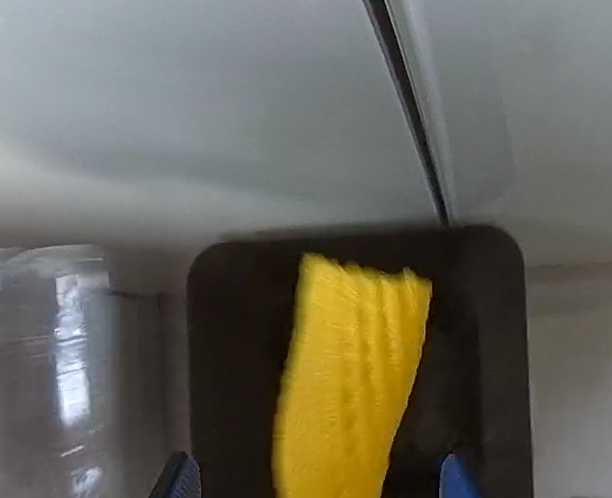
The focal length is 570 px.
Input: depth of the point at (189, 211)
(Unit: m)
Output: 0.287 metres
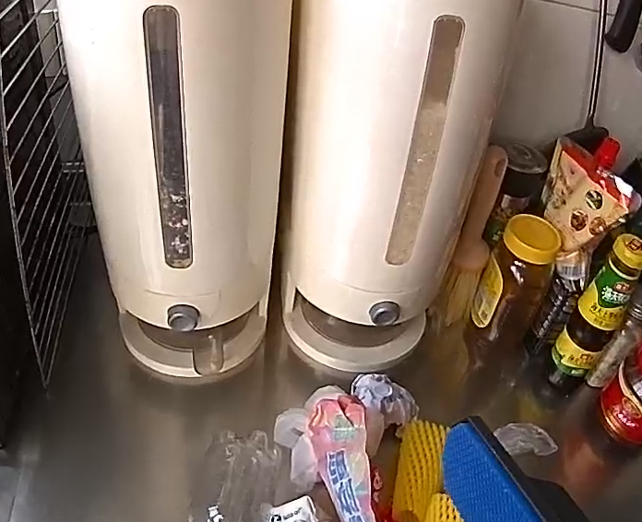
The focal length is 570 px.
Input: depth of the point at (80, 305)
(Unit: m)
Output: 0.575 metres
